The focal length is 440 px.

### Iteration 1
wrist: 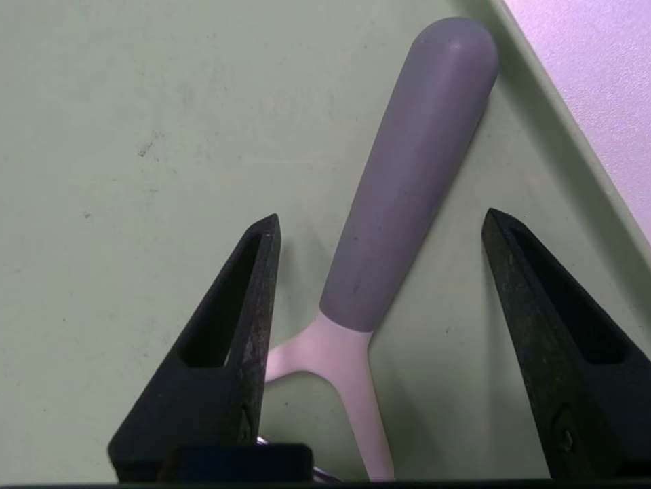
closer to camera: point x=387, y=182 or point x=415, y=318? Point x=387, y=182 is in front.

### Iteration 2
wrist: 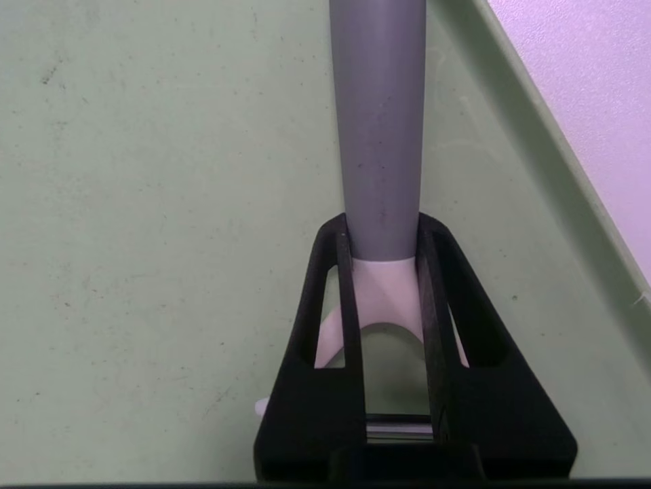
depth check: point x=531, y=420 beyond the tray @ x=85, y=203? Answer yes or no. no
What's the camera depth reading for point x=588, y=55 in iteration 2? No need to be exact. About 12 cm.

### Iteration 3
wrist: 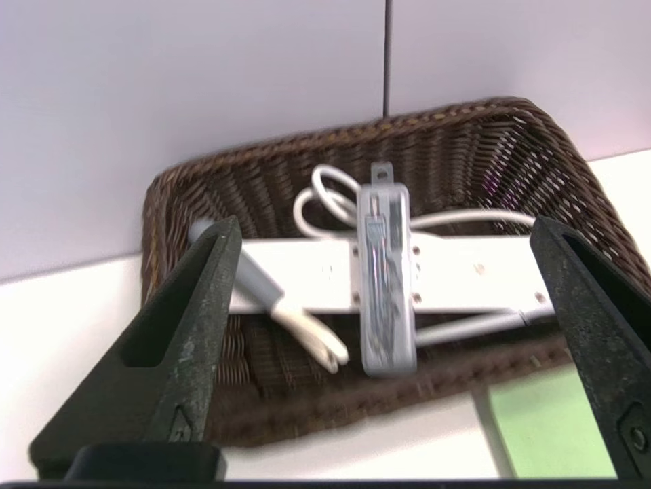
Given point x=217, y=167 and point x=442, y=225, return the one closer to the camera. It looks like point x=217, y=167 is nearer.
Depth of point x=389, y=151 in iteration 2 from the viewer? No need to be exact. Close to 10 cm.
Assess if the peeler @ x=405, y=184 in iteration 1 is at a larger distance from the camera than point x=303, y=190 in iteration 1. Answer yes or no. no
